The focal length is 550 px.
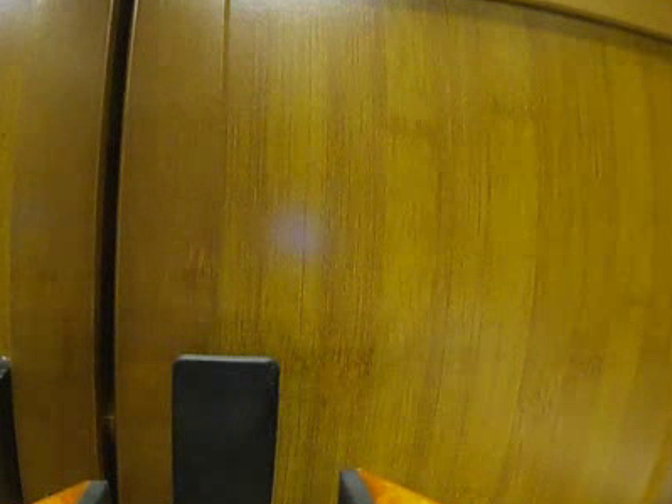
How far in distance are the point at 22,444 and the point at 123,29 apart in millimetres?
176

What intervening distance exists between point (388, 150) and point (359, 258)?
0.138ft

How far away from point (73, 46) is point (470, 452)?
223 mm

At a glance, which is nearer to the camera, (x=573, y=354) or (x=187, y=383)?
(x=187, y=383)

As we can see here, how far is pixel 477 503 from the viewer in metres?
0.194

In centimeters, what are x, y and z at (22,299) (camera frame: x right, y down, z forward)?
(-10.5, 1.9, 15.9)

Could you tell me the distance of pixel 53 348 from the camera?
6.35 inches

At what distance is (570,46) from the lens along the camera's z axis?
189 millimetres

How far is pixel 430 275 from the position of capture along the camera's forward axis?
7.20 inches

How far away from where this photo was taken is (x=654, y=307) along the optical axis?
200 millimetres

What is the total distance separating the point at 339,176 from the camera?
176 millimetres

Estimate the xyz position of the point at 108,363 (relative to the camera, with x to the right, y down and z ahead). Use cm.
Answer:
(-7.7, 4.4, 17.0)

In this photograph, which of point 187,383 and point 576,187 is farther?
point 576,187

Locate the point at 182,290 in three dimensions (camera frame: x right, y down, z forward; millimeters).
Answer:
(-50, 15, 170)

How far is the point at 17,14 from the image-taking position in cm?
15.3

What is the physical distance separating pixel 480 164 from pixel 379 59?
5.4cm

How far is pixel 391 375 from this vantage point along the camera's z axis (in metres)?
0.183

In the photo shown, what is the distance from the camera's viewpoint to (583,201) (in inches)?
7.52

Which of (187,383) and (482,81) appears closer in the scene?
(187,383)

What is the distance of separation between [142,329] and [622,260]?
0.184 meters

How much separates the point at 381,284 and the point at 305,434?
0.213ft
